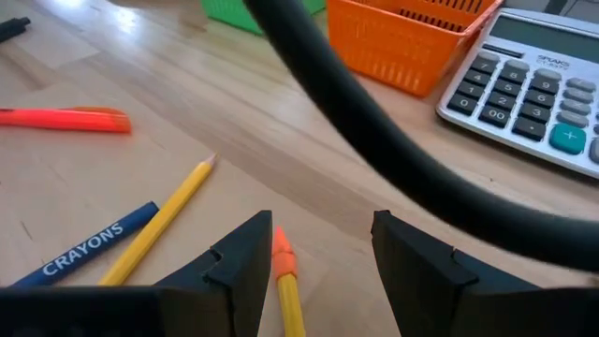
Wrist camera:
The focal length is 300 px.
Seen from the wrist camera, the blue crayon is offset from the fingertips by 3.9 inches to the left.
The axial distance from the jaws to the orange bin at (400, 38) is 5.5 inches.
The side of the gripper that the orange bin is on is the right.
The gap between the jaw tips and the calculator is about 7.8 inches.
Relative to the jaws and in their own frame, the yellow pencil at (146, 238) is 3.1 inches to the left, 0.9 inches down and 0.9 inches forward.
Depth-wise, along the approach, the blue crayon lies in front of the fingers by 0.6 inches.
